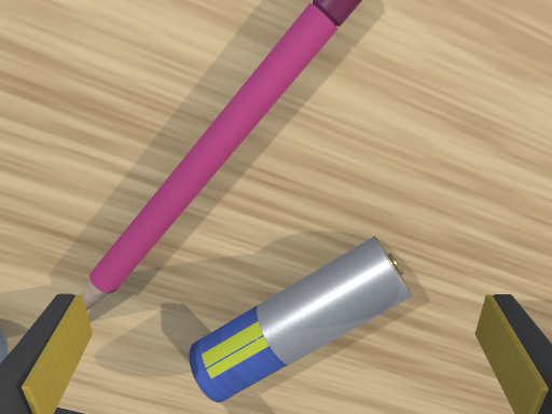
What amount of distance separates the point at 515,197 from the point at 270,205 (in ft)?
0.253

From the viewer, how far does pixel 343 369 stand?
0.549ft

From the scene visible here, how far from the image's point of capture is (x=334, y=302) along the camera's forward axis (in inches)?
5.19

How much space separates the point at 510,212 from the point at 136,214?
0.384 ft

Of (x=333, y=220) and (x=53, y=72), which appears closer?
(x=53, y=72)

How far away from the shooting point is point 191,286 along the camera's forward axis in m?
0.150

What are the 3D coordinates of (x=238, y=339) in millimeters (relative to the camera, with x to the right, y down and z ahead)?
(-11, 40, 139)

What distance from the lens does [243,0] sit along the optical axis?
0.117 metres

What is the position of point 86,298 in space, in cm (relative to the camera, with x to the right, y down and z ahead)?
(-5.8, 2.8, 14.1)

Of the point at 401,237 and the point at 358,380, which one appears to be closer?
the point at 401,237

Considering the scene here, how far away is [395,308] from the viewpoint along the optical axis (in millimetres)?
158

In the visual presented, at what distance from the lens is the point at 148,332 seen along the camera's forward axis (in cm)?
15.6

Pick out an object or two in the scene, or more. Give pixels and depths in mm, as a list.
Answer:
- pen (219, 142): 122 mm
- battery (298, 320): 134 mm

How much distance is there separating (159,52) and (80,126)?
3.1 cm

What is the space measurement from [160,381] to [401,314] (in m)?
0.090

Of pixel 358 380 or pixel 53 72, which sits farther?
pixel 358 380

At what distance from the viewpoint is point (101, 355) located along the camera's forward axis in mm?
159

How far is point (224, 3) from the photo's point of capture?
11.7 cm
